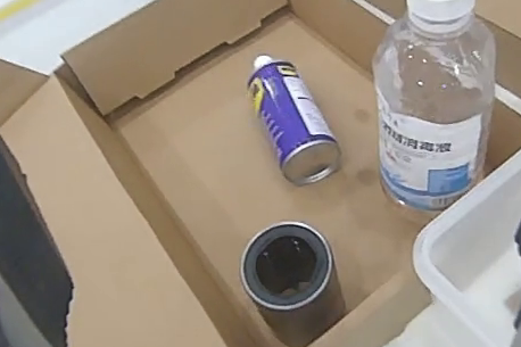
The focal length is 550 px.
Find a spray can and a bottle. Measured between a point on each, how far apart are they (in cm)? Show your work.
Spray can: pixel (294, 121), depth ≈ 38.0 cm
Bottle: pixel (437, 93), depth ≈ 26.9 cm
Difference in the image plane ≈ 6.8 cm
Depth difference = 38.0 - 26.9 = 11.1 cm
Total distance = sqrt(difference in the image plane^2 + depth difference^2) = sqrt(6.8^2 + 11.1^2) = 13.0 cm
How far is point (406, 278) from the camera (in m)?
0.280
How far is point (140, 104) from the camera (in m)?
0.494
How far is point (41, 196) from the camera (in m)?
0.386
